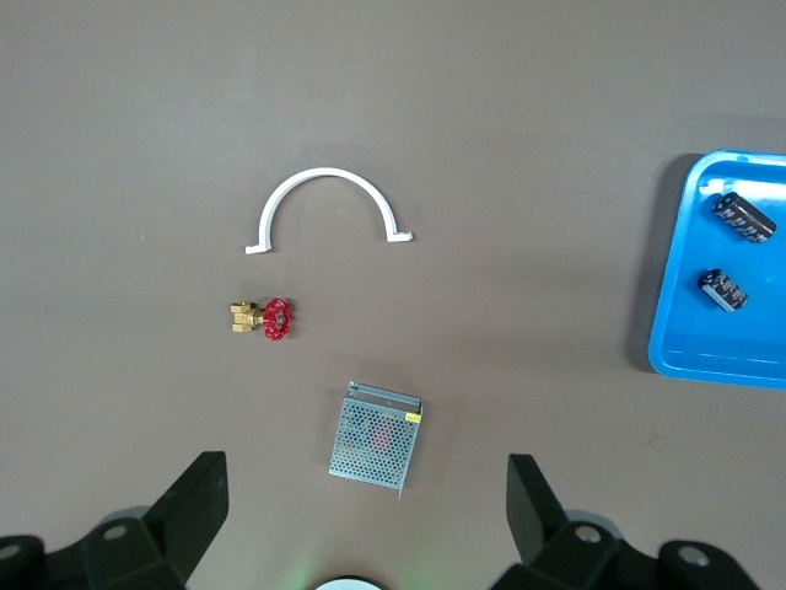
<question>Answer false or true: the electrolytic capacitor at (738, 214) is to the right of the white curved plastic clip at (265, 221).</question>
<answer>true</answer>
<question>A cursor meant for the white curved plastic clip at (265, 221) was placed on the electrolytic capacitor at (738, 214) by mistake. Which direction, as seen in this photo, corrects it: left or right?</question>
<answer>left</answer>
